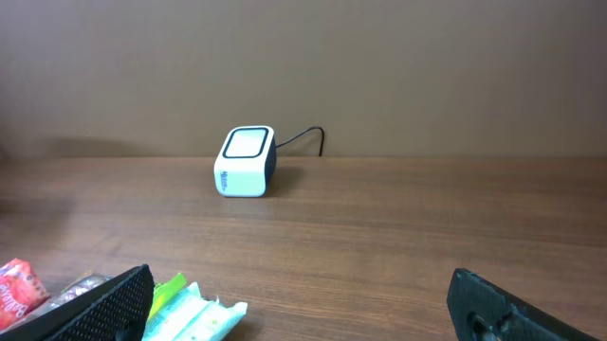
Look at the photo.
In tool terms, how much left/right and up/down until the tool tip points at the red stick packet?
left 296 millimeters and down 185 millimeters
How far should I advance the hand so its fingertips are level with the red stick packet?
167 millimeters
